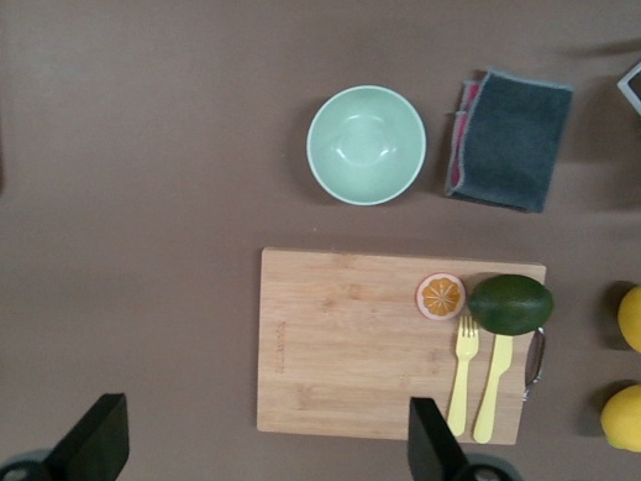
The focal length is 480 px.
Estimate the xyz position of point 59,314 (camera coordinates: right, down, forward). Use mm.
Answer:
(-328, 93, 588)

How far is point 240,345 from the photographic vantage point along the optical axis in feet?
1.96

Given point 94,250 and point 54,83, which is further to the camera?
point 94,250

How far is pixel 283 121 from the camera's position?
21.15 inches

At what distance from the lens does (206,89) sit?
529 mm

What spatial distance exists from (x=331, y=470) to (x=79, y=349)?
0.36 m

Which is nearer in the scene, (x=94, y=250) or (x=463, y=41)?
(x=463, y=41)

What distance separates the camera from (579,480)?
0.64m

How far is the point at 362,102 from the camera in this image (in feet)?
1.63

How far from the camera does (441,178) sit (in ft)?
1.81

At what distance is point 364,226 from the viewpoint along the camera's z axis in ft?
1.85

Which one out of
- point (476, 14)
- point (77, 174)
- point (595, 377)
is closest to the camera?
point (476, 14)

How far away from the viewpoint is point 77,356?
23.63 inches

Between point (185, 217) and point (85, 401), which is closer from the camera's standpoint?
point (185, 217)

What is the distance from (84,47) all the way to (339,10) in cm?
28.5

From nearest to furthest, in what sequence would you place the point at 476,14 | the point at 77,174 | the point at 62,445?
the point at 62,445, the point at 476,14, the point at 77,174

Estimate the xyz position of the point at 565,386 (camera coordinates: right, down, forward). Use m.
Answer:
(0.308, 0.184, 0.611)

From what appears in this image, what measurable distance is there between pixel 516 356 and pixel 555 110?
0.29 metres

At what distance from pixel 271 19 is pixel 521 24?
0.27 metres

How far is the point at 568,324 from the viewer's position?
593 mm

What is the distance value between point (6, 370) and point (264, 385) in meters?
0.34

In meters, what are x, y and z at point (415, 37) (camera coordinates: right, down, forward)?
(0.103, -0.220, 0.518)

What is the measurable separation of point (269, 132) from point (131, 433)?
0.43m
